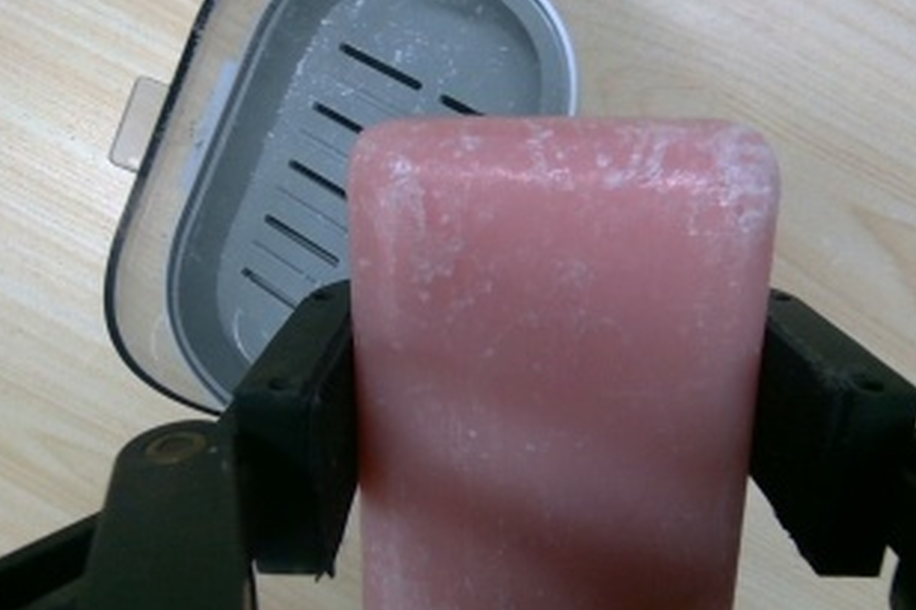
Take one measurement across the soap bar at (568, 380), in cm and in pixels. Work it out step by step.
Physical size ≈ 4.7 cm
Edge pixels: (361, 380), (753, 380)
Size in pixels = 753 - 361 = 392 px
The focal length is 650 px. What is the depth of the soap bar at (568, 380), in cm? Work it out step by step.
Distance from the camera = focal length × physical size / size in pixels = 650 × 4.7 / 392 = 7.8 cm
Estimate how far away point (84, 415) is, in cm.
22.1
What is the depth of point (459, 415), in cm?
7.7
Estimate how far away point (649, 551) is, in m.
0.079
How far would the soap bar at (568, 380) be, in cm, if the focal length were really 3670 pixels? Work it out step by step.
Distance from the camera = focal length × physical size / size in pixels = 3670 × 4.7 / 392 = 44.0 cm
